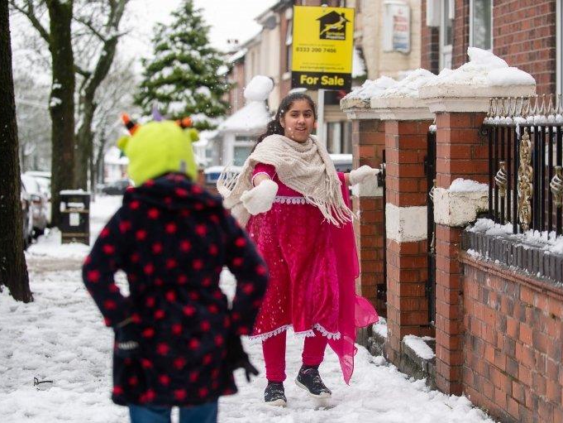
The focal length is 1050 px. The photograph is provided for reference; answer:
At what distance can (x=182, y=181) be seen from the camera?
361 cm

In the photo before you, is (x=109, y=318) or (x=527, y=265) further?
(x=527, y=265)

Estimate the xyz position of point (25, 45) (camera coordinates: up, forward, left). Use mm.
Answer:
(5015, 31850, 7772)

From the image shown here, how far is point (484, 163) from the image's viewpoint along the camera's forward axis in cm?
595

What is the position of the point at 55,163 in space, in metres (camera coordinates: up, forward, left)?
(1.11, 24.24, 5.21)

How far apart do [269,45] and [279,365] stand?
37.2 meters

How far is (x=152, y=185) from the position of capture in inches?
141

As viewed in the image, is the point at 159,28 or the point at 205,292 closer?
the point at 205,292

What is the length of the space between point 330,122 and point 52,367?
977 inches

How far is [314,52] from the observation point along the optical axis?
13988 millimetres

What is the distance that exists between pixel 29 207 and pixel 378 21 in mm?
10381

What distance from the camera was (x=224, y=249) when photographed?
3.71 metres

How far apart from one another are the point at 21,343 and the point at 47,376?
1326 millimetres

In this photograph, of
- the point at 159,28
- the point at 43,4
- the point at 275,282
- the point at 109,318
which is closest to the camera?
the point at 109,318

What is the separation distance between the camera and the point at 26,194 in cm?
2012

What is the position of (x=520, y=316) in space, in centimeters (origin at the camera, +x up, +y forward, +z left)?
(-52, 517, -118)

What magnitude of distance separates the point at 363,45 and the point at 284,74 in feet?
36.2

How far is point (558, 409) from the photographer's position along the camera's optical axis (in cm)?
471

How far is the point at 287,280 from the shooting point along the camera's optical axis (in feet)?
21.3

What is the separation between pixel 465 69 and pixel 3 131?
561 cm

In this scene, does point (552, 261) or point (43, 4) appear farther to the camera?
point (43, 4)

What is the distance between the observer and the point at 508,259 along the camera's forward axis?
17.3 ft

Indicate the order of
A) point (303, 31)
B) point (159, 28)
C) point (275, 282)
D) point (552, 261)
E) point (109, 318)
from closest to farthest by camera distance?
point (109, 318) < point (552, 261) < point (275, 282) < point (303, 31) < point (159, 28)
